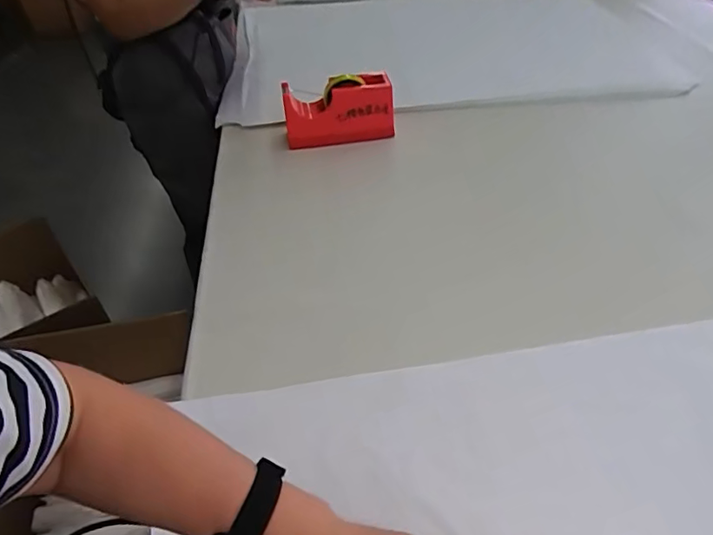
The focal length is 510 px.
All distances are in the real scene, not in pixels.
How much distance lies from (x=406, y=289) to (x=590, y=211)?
20.16 inches

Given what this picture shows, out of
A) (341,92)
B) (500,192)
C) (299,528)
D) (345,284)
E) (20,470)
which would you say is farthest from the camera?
(345,284)

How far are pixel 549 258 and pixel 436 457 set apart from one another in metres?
0.86

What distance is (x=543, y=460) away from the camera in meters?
0.54

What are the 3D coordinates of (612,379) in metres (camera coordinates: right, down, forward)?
(0.292, 0.128, 0.570)

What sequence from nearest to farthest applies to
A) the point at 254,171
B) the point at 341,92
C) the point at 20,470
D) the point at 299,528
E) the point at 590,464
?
the point at 20,470, the point at 299,528, the point at 590,464, the point at 341,92, the point at 254,171

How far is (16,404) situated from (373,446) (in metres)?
0.36

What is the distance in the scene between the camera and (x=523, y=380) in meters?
0.57

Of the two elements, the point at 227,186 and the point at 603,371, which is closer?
the point at 603,371

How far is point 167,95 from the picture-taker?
1.03 meters

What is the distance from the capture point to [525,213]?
4.063ft

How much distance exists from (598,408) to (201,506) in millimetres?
427

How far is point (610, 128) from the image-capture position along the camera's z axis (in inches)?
42.95

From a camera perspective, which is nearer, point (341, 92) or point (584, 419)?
point (584, 419)

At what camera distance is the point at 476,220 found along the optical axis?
4.138 feet

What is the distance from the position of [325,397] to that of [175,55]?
2.335 feet

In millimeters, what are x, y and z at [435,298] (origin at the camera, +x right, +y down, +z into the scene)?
(220, 85, 1404)

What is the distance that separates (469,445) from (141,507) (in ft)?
1.10

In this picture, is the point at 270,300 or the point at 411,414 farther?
the point at 270,300

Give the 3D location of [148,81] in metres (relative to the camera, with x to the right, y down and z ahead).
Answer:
(-0.401, -0.360, 1.006)

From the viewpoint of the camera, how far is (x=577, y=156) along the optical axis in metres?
1.16

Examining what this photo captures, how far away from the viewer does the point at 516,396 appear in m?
0.57

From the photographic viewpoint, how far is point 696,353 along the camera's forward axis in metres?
0.59
